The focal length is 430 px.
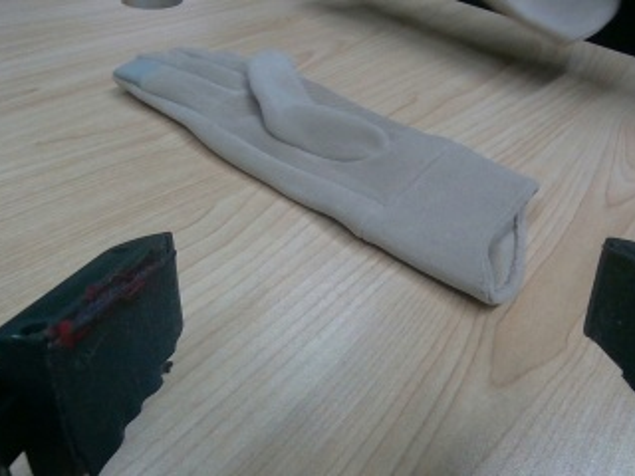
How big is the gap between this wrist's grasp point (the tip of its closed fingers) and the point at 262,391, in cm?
5.4

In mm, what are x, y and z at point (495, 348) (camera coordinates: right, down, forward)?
(61, 38, 144)

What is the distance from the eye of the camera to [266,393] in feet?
0.43

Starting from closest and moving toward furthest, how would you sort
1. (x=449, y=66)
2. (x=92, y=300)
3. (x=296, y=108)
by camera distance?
1. (x=92, y=300)
2. (x=296, y=108)
3. (x=449, y=66)

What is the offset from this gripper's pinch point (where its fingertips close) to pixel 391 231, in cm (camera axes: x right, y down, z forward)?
(1.5, -1.0, 6.7)

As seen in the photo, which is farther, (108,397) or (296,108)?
(296,108)

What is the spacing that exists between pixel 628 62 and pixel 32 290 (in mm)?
436

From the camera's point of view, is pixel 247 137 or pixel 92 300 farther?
pixel 247 137

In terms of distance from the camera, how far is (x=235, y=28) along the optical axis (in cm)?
34.5

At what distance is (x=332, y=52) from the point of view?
321 millimetres

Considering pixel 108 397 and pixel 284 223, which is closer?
pixel 108 397

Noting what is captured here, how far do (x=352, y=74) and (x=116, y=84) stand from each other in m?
0.15

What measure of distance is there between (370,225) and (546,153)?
0.13 meters

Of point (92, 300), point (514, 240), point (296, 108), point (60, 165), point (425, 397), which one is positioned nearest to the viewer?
point (92, 300)

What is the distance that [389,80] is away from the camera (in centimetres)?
29.3

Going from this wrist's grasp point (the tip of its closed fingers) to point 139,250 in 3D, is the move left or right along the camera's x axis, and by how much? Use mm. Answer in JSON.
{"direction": "left", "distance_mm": 48}

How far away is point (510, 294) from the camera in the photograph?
16.1cm

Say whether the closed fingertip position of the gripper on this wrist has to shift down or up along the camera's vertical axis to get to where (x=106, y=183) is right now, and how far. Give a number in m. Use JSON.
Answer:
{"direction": "up", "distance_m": 0.032}

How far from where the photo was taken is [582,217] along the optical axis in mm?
197

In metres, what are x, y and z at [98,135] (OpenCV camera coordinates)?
(-0.112, -0.052, 0.227)

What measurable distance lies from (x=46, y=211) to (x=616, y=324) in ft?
0.66

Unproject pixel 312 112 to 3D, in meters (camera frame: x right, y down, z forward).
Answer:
(-0.002, -0.069, 0.235)

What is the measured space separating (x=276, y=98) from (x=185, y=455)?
174 mm

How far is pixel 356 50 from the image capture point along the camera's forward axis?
12.82 inches

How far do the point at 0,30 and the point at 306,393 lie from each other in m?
0.35

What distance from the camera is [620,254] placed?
3.00 inches

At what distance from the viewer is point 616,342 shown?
0.08 m
